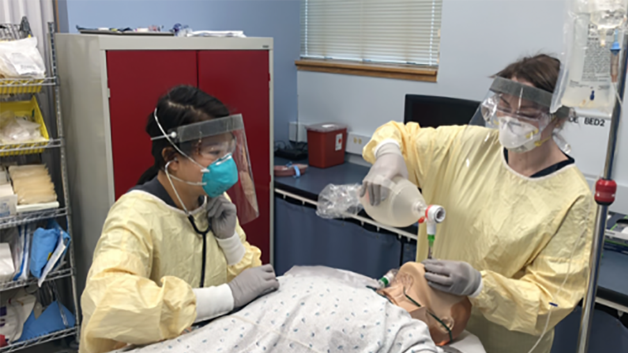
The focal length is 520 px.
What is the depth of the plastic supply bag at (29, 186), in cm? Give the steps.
Edges: (12, 184), (53, 184)
Physical span ≈ 19.7 cm
Apparent span = 53 - 12 = 41 px
Distance = focal length · physical span / apparent span = 520 · 19.7 / 41 = 249.9 cm
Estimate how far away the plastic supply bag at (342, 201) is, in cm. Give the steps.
Edges: (317, 207), (362, 207)
Physical span ≈ 17.4 cm
Apparent span = 362 - 317 = 45 px
Distance = focal length · physical span / apparent span = 520 · 17.4 / 45 = 201.1 cm
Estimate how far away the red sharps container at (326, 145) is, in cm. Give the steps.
Edges: (326, 122), (326, 167)
Physical span ≈ 29.2 cm
Apparent span = 167 - 122 = 45 px
Distance = focal length · physical span / apparent span = 520 · 29.2 / 45 = 337.4 cm
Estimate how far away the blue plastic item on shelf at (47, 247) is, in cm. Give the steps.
Edges: (30, 272), (69, 234)
Physical span ≈ 25.8 cm
Apparent span = √((69 - 30)² + (272 - 234)²) = 54 px
Distance = focal length · physical span / apparent span = 520 · 25.8 / 54 = 248.4 cm
